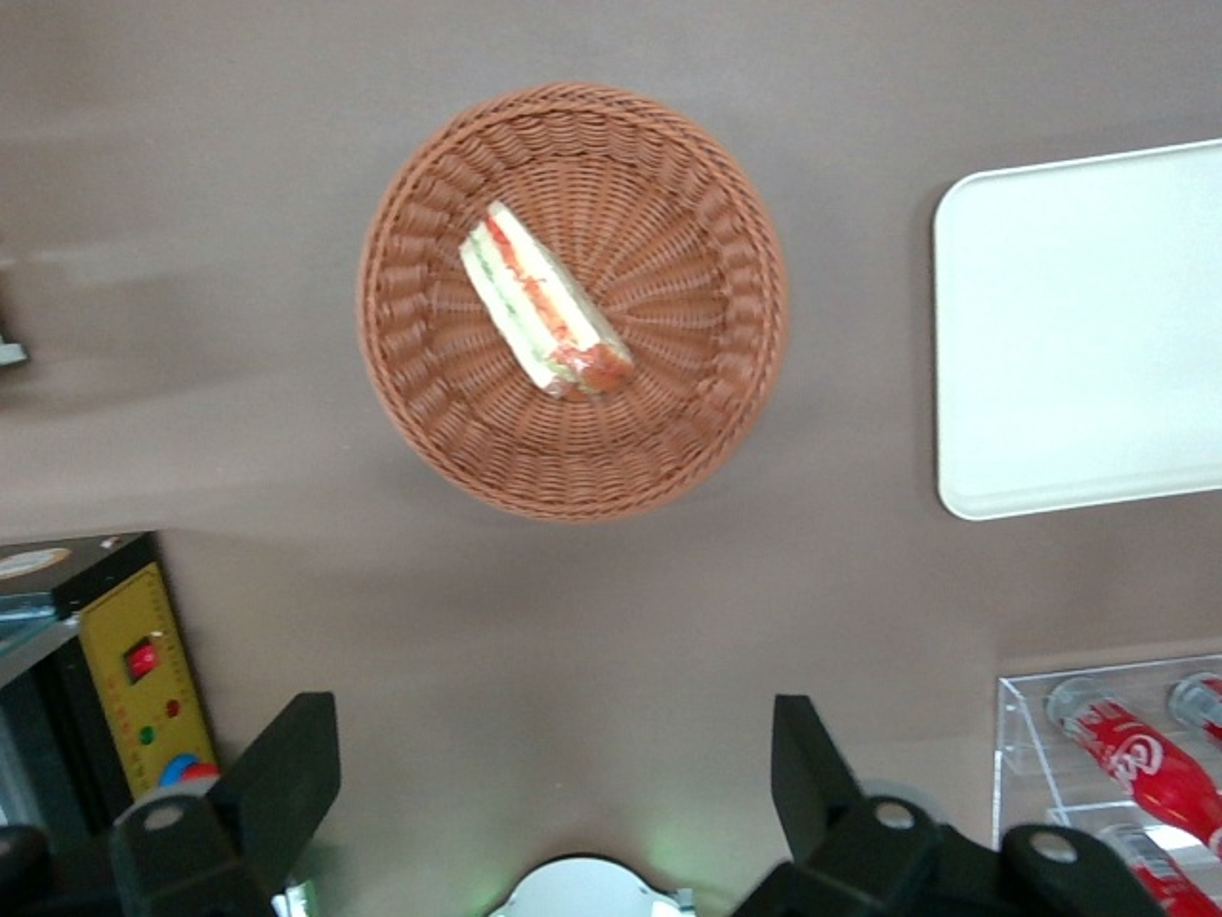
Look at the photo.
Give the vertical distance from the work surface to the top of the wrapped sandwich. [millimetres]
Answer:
130mm
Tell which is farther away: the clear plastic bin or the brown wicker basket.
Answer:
the clear plastic bin
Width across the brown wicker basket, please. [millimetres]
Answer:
288mm
